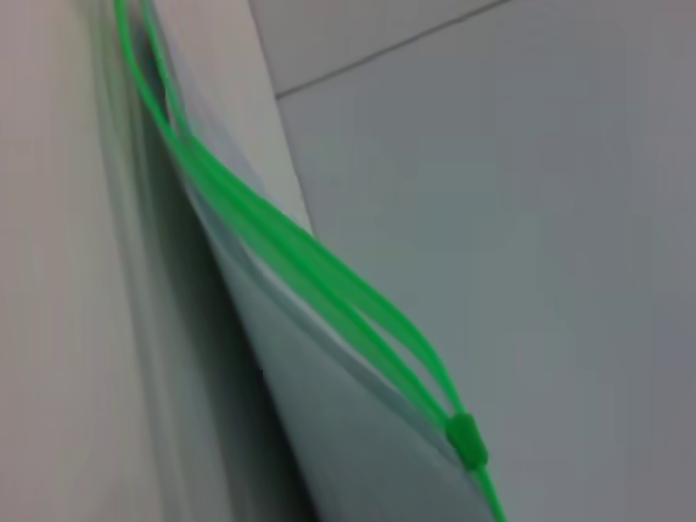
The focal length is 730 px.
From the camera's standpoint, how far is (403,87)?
49.8cm

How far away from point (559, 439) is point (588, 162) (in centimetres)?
16.1

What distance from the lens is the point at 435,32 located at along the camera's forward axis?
1.657 feet

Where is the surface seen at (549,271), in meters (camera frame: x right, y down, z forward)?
(0.115, 0.006, 0.421)

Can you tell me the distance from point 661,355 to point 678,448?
4.8 centimetres

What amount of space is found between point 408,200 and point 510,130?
0.250 ft

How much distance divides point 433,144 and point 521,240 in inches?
3.43

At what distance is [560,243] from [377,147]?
0.442ft

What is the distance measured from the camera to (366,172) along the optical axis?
479mm

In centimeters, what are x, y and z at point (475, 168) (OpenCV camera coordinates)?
(7.8, -5.7, 45.5)

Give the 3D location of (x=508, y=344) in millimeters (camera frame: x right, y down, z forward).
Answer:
(91, 48, 417)

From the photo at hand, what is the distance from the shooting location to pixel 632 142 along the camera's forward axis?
1.418 feet

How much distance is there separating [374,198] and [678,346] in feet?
0.641

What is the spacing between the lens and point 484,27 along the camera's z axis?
494 millimetres

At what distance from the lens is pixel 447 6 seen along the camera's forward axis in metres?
0.508

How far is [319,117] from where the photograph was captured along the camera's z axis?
19.97 inches

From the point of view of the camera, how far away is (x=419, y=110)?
487 mm

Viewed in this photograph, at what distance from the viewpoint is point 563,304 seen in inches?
16.33
